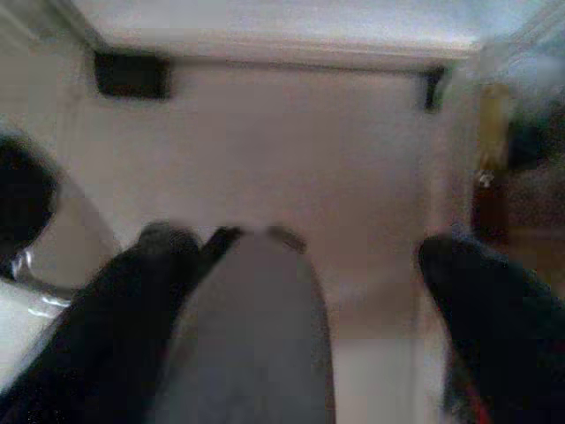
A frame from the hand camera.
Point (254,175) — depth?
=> Its depth is about 513mm.
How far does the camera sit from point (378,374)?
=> It's roughly 476mm from the lens.
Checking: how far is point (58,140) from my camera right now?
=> Point (58,140) sits about 528mm away.
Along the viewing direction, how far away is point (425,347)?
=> 477mm, roughly.
